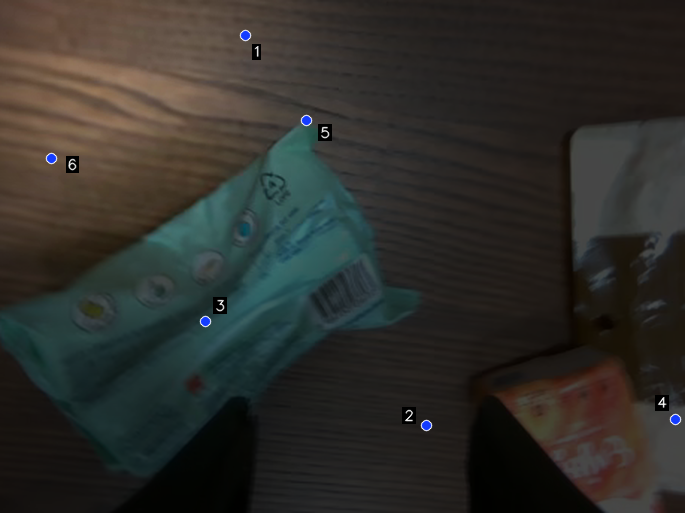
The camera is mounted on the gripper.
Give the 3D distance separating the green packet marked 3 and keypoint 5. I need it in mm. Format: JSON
{"answer_mm": 85}
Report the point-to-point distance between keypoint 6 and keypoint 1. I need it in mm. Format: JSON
{"answer_mm": 83}
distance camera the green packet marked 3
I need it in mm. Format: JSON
{"answer_mm": 143}
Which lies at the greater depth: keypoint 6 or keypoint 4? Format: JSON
{"answer": "keypoint 4"}
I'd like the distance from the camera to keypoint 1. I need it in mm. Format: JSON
{"answer_mm": 177}
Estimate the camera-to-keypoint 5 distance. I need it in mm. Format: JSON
{"answer_mm": 182}
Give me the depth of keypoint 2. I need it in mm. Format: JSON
{"answer_mm": 199}
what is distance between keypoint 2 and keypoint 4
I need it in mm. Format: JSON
{"answer_mm": 104}
